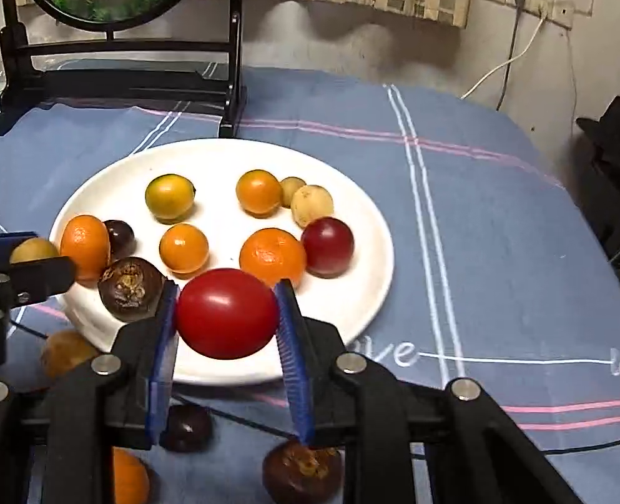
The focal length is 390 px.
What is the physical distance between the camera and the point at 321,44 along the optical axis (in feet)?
3.236

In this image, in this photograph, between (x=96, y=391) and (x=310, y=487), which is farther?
(x=310, y=487)

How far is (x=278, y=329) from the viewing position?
0.114 m

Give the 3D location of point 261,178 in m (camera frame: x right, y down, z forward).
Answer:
(-0.040, -0.061, 0.314)

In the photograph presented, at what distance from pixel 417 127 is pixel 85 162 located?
1.334ft

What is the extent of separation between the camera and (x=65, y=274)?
5.77 inches

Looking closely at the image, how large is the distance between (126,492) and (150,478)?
3.1 centimetres

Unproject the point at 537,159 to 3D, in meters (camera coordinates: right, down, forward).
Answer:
(0.339, -0.116, 0.479)

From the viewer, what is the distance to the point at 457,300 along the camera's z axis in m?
0.283

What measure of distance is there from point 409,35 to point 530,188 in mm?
744

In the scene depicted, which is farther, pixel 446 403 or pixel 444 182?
pixel 444 182

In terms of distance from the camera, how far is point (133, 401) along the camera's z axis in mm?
67

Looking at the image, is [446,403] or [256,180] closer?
[446,403]

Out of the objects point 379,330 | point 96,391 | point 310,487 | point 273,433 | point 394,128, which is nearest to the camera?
point 96,391

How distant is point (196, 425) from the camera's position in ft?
0.588

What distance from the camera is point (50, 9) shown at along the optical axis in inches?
13.56

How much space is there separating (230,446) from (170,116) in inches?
16.58

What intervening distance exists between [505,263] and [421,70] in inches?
34.48

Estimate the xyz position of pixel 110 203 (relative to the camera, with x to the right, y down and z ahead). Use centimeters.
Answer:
(-17.2, -4.0, 29.9)

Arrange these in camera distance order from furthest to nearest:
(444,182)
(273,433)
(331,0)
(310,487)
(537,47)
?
(537,47) → (331,0) → (444,182) → (273,433) → (310,487)

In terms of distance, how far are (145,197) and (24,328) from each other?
0.479 ft

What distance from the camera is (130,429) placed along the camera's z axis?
0.202 feet

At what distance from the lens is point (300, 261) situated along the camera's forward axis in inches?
10.07
